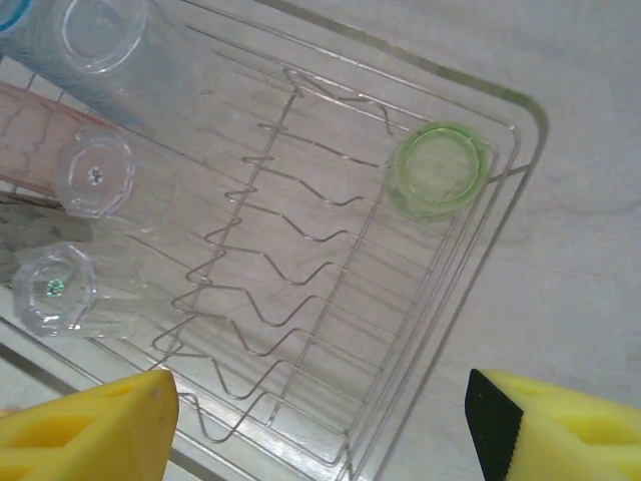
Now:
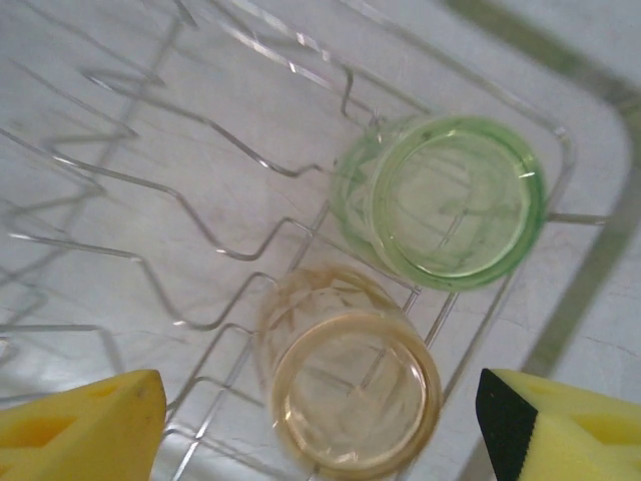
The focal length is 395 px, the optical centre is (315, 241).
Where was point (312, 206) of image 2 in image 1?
[376, 193]
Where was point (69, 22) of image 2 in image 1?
[236, 104]
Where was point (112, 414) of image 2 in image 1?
on the gripper
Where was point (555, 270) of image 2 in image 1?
[553, 224]
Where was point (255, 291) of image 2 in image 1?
[343, 247]
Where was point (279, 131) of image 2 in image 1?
[354, 150]
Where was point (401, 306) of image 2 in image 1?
[439, 253]
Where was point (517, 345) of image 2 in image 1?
[528, 279]
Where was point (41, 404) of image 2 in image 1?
on the gripper
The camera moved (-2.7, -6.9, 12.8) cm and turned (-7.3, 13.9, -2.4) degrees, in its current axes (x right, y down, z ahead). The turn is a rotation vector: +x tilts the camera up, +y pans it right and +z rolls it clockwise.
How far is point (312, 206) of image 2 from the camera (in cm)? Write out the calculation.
Same point in image 1: (376, 193)
Lens distortion: small
Corrected for the turn = (376, 193) rotated by (7.3, -13.9, 2.4) degrees = (283, 142)
Parallax in y = 142 - 206 = -64 px
Pixels from centre = 142 - 241 = -99 px
Depth = (focal length × move down - pixels from centre × move ahead) / parallax = (395 × (-6.9) - (-99) × 12.8) / (-64) = (-2725.5 - (-1267.2)) / (-64) = -1458.3 / (-64) = 22.8 cm
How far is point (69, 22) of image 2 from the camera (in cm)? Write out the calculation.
Same point in image 1: (236, 104)
Lens distortion: small
Corrected for the turn = (236, 104) rotated by (7.3, -13.9, 2.4) degrees = (129, 24)
Parallax in x = 129 - 69 = 60 px
Pixels from centre = 129 - 315 = -186 px
Depth = (focal length × move right - pixels from centre × move ahead) / parallax = (395 × (-2.7) - (-186) × 12.8) / 60 = (-1066.5 - (-2380.8)) / 60 = 1314.3 / 60 = 21.9 cm
